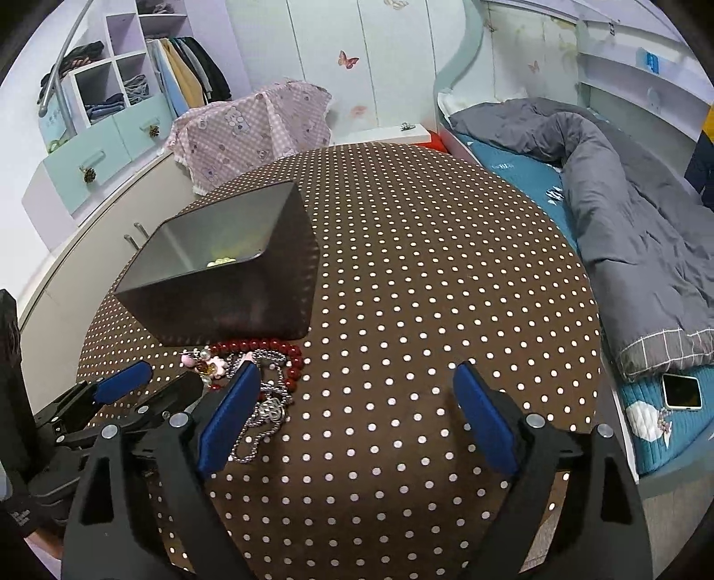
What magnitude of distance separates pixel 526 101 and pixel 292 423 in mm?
1696

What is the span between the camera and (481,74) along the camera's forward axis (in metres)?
1.158

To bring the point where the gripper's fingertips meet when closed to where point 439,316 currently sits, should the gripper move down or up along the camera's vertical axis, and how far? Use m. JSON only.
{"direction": "up", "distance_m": 0.021}

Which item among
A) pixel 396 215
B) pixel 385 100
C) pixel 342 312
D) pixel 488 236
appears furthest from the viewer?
pixel 385 100

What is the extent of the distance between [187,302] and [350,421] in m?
0.120

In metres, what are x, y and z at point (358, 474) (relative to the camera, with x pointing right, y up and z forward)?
(0.001, -0.089, 0.112)

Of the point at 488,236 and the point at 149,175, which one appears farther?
the point at 149,175

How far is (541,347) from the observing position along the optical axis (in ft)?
0.445

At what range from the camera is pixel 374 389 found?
143 millimetres

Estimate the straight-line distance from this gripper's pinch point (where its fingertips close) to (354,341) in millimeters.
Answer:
37

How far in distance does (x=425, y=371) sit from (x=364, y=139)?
1.523 metres

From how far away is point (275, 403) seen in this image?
13.7cm

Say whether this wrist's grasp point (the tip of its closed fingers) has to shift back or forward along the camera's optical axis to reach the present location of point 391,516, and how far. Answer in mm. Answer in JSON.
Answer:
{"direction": "back", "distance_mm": 34}

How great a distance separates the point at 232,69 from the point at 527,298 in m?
1.818

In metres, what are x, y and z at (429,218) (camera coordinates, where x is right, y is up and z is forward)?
(0.067, 0.066, 0.237)

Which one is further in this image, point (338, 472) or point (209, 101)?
point (209, 101)

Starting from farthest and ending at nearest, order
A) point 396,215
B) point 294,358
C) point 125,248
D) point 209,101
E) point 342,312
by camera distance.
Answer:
point 209,101
point 125,248
point 396,215
point 342,312
point 294,358

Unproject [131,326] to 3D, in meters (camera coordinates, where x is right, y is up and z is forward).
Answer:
(-0.238, -0.038, 0.220)

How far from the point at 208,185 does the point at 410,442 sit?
1.277 meters

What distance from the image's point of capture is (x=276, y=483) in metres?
0.113

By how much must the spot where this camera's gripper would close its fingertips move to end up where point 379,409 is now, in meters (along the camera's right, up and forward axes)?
(0.011, -0.025, 0.005)

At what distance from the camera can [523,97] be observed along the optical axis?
3.954 feet

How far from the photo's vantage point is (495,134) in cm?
97.2

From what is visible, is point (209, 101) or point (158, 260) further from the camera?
point (209, 101)

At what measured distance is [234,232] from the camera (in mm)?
221

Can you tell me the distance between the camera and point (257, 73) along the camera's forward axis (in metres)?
1.210

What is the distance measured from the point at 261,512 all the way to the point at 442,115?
5.762 ft
